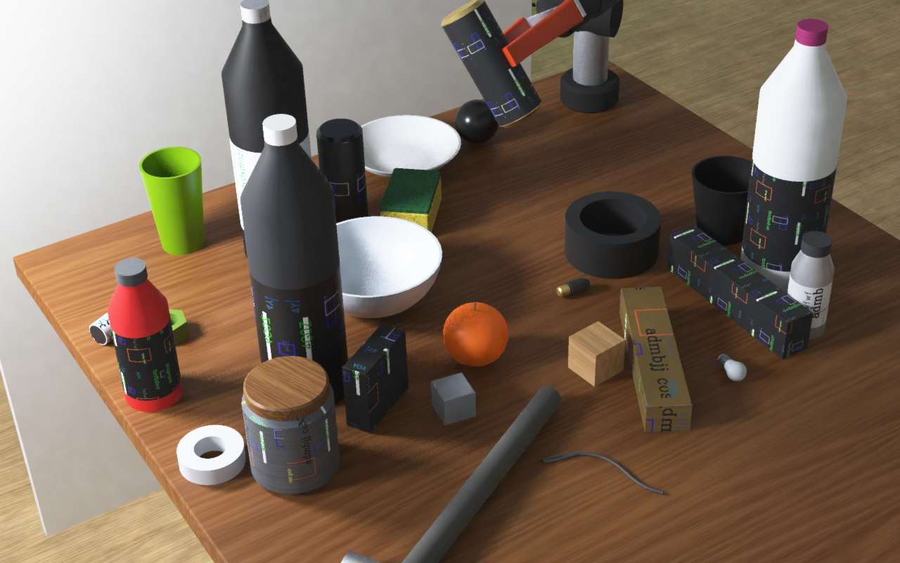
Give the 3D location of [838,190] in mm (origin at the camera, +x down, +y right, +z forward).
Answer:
(-185, 790, 2923)

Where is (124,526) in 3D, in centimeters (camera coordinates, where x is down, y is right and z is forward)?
(37.5, -49.9, 220.5)

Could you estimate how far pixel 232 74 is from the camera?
5.007 feet

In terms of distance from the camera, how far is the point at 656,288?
5.083 feet

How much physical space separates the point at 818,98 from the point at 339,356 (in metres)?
0.546

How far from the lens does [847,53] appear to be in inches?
133.93

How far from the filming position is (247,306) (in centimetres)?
159.8

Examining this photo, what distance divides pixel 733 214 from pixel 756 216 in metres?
0.096

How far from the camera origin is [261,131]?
1.547 m

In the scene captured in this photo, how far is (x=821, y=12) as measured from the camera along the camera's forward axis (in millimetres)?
3584

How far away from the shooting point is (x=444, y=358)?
1516 mm

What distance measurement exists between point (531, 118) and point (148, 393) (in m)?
0.712

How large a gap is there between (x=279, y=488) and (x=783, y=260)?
59.9 cm

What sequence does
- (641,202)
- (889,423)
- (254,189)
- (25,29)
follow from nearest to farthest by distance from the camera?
1. (254,189)
2. (889,423)
3. (641,202)
4. (25,29)

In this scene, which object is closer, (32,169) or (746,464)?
(746,464)

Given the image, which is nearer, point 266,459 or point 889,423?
point 266,459

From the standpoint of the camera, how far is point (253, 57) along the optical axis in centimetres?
151.3
